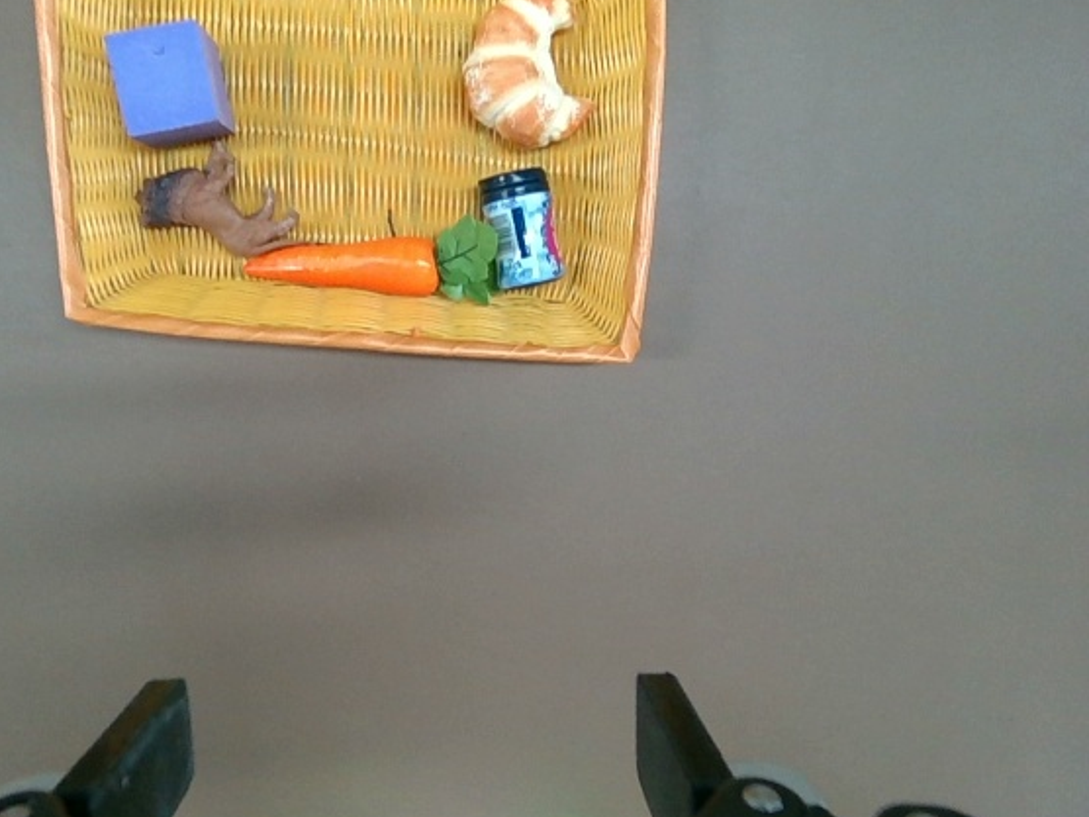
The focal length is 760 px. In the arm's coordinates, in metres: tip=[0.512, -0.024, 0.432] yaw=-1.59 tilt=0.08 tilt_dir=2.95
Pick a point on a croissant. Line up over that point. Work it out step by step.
Croissant: at (516, 95)
Spot straight below the gripper: (454, 378)
Error right in the image ≈ 0.044 m
Error up in the image ≈ 0.198 m
Image right, in the arm's axes = (cos(yaw), sin(yaw)) = (cos(-1.59), sin(-1.59)) = (-0.019, -1.000)
Image up, in the arm's axes = (-sin(yaw), cos(yaw)) = (1.000, -0.019)
Move = error right × image right + error up × image up = 0.044 × (-0.019, -1.000) + 0.198 × (1.000, -0.019) = (0.197, -0.048) m
Target = tip + move = (0.512, -0.024) + (0.197, -0.048) = (0.709, -0.072) m
Distance to move = √(0.197² + (-0.048)²) = 0.203 m
Lined up to begin with (within 0.02 m)? 0.203 ≥ 0.02, so no
